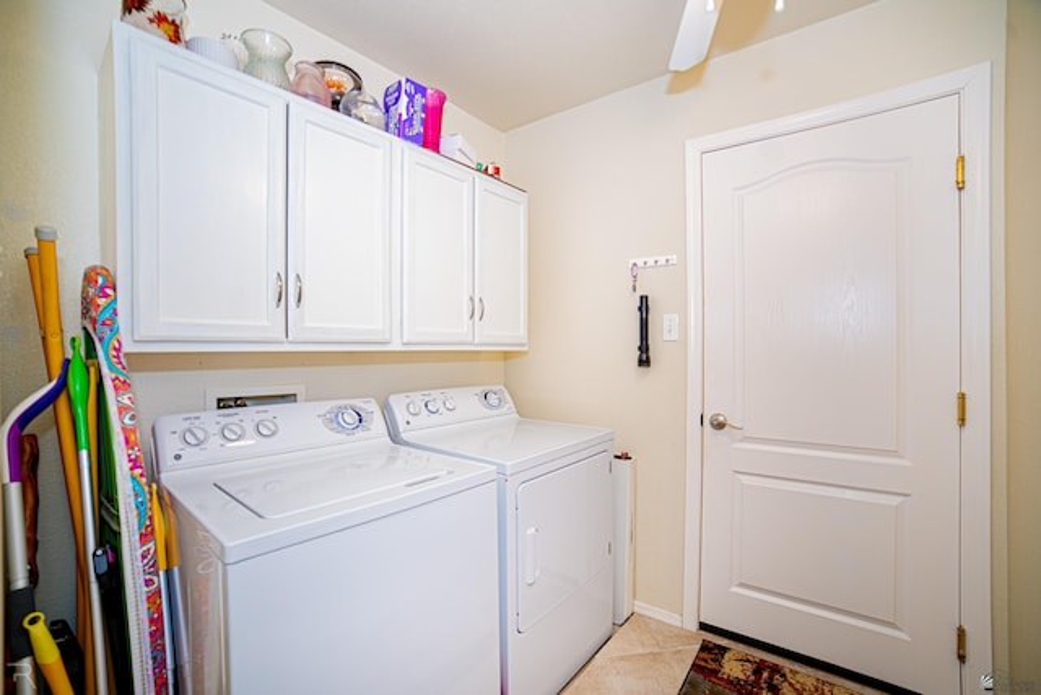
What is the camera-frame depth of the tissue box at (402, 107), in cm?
176.3
